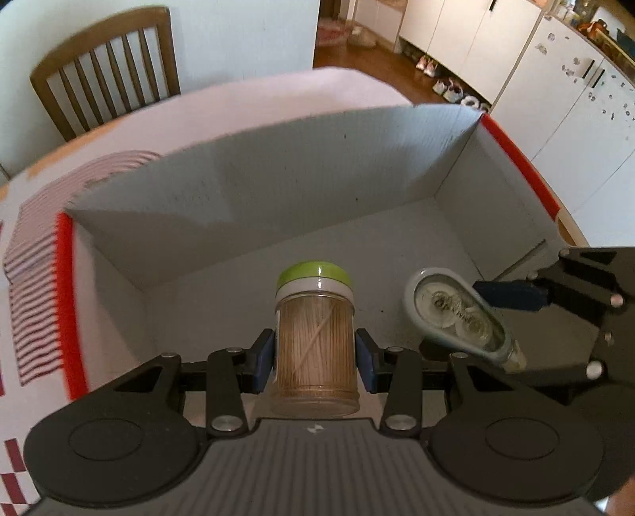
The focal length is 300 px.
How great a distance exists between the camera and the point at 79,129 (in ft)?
2.184

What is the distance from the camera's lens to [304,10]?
2.522 feet

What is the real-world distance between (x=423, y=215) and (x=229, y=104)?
250 millimetres

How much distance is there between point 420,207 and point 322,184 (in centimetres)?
12.1

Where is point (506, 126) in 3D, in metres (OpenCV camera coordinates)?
(1.214, -0.874, 1.441)

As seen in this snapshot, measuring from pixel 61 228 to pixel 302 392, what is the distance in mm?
136

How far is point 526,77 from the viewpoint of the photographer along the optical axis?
112.3cm

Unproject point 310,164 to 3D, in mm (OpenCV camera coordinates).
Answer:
(-2, -58, 166)

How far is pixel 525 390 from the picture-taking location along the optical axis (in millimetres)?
62

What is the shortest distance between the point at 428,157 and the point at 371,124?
0.071 meters

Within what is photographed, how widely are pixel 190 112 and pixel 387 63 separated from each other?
7.273 feet

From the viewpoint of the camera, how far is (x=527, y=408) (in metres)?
0.054

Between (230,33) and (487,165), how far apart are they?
97.7 centimetres

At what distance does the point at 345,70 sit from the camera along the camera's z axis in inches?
14.17

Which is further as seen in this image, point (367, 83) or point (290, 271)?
point (367, 83)

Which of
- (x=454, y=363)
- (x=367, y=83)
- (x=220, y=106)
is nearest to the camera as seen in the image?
(x=454, y=363)

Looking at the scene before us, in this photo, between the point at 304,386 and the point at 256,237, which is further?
the point at 256,237

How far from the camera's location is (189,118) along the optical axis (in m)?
0.287

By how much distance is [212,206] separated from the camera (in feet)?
0.521

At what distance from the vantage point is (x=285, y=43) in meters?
0.874

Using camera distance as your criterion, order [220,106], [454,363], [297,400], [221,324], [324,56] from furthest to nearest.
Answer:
1. [324,56]
2. [220,106]
3. [221,324]
4. [297,400]
5. [454,363]

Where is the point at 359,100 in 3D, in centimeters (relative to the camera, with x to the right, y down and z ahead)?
(5.6, -20.2, 32.5)

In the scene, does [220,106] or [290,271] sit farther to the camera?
[220,106]
